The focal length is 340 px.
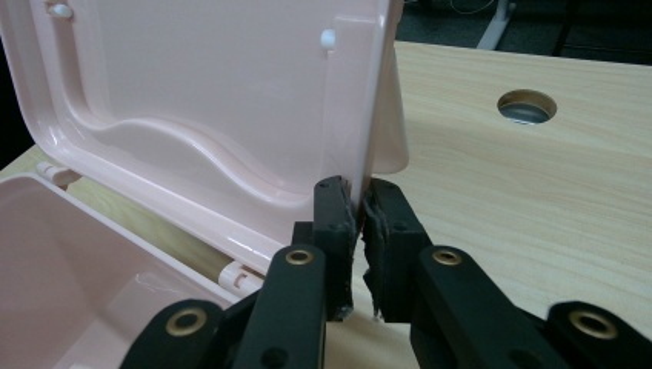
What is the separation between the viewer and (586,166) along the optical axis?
26.3 cm

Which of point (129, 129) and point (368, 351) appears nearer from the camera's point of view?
point (129, 129)

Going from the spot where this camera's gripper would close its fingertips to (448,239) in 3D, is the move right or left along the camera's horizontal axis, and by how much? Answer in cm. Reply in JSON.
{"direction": "right", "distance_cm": 8.3}

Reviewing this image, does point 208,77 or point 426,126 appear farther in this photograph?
point 426,126

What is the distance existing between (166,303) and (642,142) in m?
0.400

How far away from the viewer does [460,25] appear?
59.86 inches

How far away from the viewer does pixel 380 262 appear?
8.1 cm

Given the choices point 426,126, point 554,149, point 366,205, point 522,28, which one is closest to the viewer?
point 366,205

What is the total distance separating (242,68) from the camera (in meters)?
0.151

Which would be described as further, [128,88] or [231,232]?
[128,88]

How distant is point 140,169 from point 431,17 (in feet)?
5.688

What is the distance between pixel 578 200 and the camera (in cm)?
24.8

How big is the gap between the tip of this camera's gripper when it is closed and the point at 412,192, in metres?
0.181

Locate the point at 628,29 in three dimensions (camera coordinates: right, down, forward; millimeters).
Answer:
(1156, -588, 1272)

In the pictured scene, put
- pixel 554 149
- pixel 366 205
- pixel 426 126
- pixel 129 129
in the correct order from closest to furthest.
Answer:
pixel 366 205 → pixel 129 129 → pixel 554 149 → pixel 426 126

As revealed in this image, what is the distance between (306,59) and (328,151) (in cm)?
3.6

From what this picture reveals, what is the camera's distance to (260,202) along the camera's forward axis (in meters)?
0.165

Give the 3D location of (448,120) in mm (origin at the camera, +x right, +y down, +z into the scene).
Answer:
(119, -61, 324)

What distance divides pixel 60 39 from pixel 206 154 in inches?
4.19

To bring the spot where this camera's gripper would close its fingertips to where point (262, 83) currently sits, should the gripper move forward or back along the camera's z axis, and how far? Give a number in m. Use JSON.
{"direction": "forward", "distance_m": 0.035}

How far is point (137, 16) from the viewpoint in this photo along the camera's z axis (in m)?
0.171

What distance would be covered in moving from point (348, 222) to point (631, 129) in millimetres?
320

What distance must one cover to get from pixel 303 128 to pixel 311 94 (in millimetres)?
17

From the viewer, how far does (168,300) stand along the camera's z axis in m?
0.262

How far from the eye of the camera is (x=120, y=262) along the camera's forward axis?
0.866ft

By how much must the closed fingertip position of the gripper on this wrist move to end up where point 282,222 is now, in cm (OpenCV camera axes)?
(-3.0, 1.2, 4.9)

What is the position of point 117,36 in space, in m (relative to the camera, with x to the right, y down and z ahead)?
(-0.113, -0.080, 0.180)
